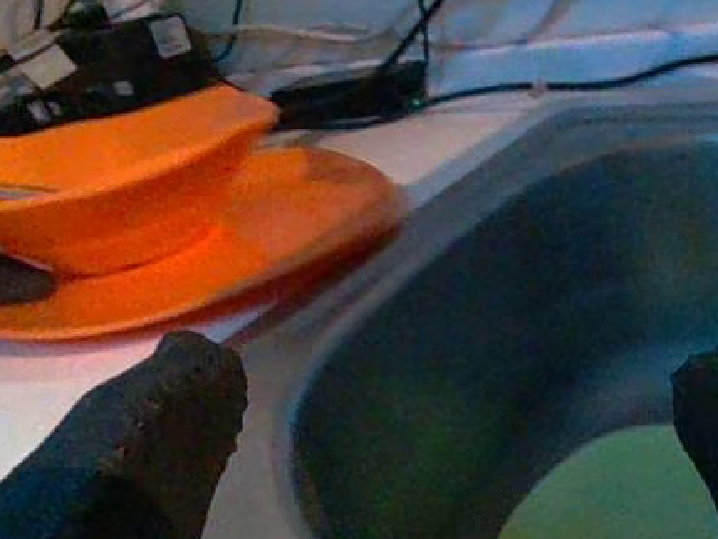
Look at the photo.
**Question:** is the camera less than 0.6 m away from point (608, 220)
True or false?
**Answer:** true

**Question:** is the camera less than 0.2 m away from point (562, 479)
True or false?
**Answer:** false

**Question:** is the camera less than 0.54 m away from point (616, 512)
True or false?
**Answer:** true

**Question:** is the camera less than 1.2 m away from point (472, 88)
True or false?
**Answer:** true

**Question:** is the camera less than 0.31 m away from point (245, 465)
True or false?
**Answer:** true

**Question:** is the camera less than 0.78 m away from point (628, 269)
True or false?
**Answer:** true

